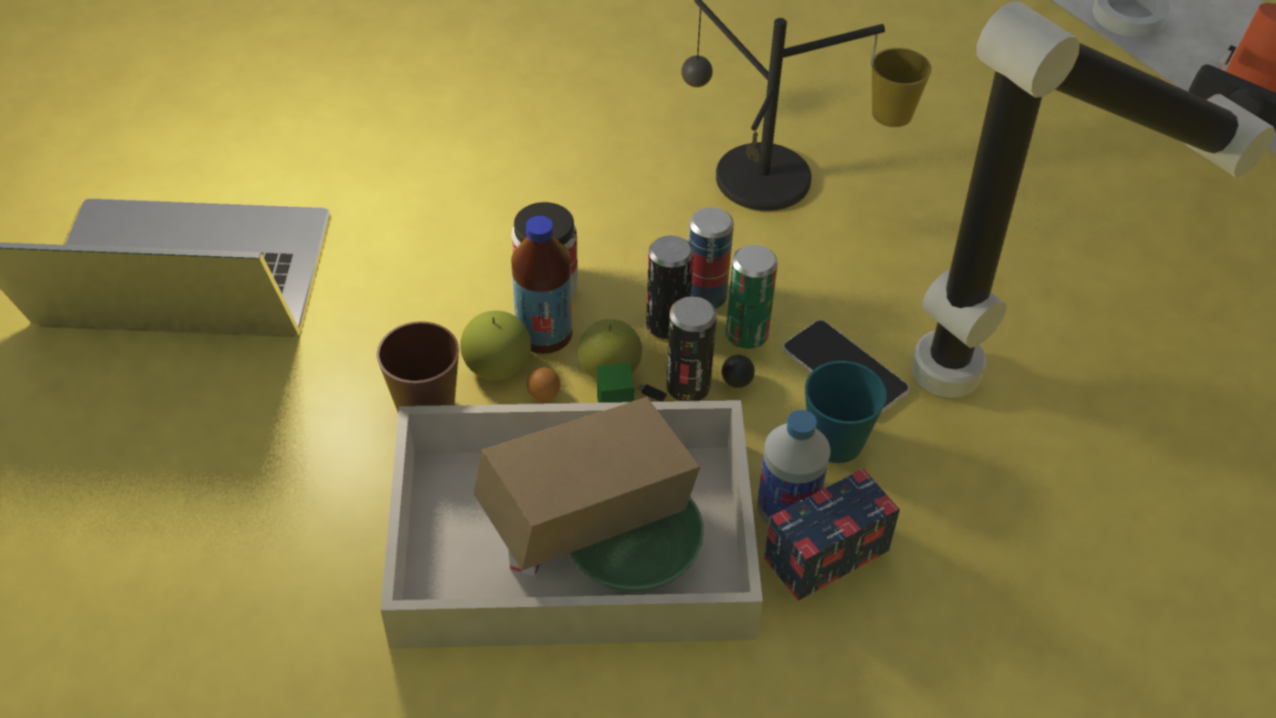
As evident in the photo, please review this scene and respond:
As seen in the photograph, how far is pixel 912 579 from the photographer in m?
1.556

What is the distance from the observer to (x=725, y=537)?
1.584 metres

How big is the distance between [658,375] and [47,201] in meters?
0.857

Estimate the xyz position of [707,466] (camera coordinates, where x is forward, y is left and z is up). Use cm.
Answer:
(164.6, -7.9, -12.3)

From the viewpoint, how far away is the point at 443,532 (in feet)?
5.187

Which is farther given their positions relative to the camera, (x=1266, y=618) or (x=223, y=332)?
(x=223, y=332)

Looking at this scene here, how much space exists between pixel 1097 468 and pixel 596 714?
2.128 ft

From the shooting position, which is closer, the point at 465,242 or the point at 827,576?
the point at 827,576

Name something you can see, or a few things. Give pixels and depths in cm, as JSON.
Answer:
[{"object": "can", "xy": [691, 349], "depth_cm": 163.4}]

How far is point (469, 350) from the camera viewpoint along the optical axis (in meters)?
1.683

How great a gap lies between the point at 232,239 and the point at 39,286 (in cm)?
26.7

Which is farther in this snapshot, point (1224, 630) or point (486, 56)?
point (486, 56)

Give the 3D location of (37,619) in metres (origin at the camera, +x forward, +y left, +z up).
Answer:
(1.505, 0.624, -0.271)

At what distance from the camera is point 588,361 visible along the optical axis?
1689mm

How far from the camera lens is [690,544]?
155.0 centimetres

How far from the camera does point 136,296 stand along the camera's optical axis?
167.9 cm

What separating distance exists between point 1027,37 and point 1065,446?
21.11 inches

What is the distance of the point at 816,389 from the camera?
1647 millimetres
